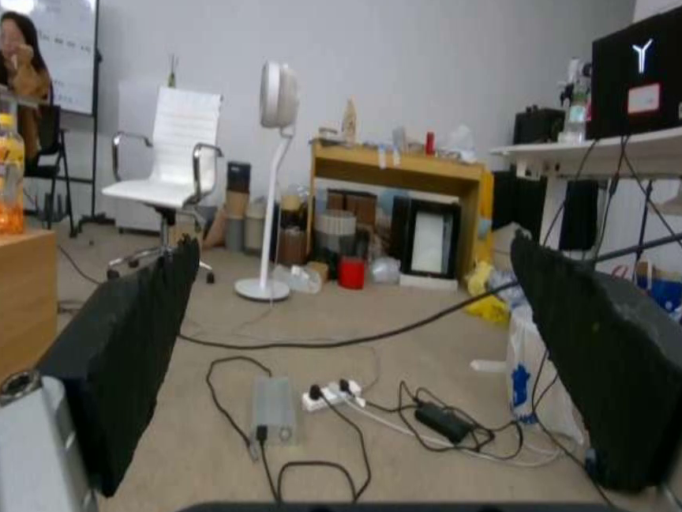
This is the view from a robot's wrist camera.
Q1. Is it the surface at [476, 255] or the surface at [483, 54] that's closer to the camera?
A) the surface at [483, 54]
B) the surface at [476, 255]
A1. B)

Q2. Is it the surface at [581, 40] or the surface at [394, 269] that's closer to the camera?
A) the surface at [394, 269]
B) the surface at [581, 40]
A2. A)

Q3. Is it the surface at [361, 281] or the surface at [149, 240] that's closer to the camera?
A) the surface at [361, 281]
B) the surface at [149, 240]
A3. A)

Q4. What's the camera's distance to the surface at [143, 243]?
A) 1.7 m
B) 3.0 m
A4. B)

